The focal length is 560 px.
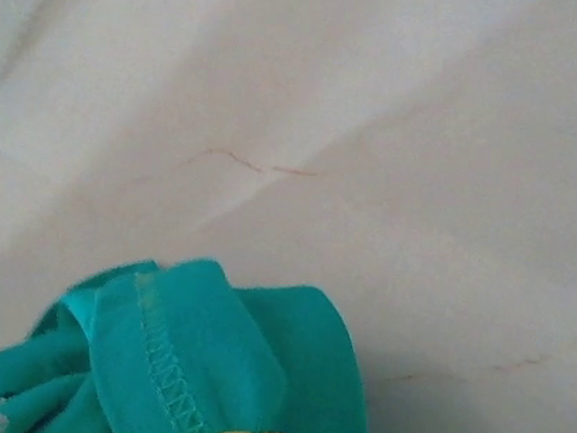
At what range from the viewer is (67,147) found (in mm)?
365

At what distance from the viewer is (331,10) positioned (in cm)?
29.8

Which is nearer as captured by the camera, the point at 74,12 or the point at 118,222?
the point at 118,222

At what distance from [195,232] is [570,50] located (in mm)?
185

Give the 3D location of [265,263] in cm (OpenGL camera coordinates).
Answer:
(-1.1, -2.3, -26.2)

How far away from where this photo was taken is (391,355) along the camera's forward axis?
0.220 m

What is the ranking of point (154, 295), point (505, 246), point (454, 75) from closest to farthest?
point (154, 295)
point (505, 246)
point (454, 75)

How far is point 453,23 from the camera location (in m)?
0.261

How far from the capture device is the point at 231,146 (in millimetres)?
298

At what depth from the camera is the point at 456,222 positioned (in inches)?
8.95

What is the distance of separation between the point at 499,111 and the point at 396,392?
0.398 feet

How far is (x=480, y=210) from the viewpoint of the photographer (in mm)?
225

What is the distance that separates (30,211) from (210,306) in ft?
0.919

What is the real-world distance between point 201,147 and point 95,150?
3.40 inches

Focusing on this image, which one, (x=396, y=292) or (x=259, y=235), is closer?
(x=396, y=292)

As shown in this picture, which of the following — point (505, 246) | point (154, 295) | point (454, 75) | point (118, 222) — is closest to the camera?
point (154, 295)

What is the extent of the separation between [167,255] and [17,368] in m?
0.143

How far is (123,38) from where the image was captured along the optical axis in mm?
377

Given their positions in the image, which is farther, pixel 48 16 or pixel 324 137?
pixel 48 16

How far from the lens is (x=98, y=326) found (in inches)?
5.11

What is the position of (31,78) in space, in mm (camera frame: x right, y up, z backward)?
(-194, 104, -416)

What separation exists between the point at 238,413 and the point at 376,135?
17.5 cm

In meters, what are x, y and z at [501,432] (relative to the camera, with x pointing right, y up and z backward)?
(0.074, -0.075, -0.193)
